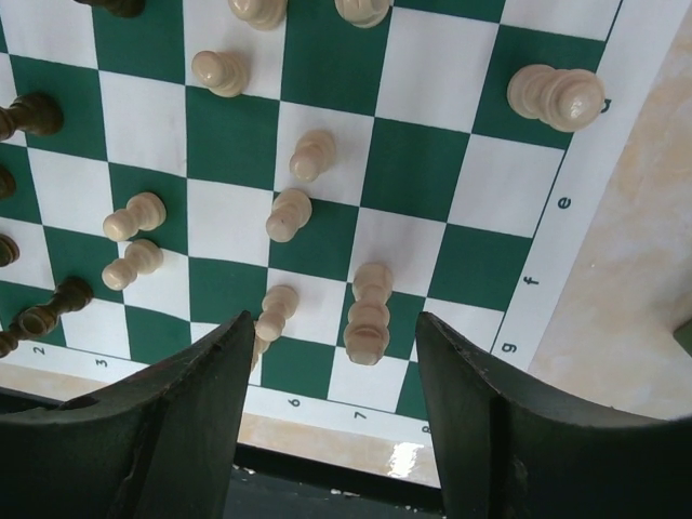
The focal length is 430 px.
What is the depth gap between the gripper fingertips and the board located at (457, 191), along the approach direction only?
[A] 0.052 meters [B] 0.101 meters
[A]
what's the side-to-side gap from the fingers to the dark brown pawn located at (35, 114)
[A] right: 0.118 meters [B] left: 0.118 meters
[B]
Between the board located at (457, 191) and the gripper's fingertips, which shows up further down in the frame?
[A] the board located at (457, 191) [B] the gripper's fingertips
[B]
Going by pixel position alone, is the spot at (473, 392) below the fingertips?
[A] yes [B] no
[A]
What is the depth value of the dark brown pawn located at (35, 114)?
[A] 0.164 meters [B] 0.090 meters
[A]
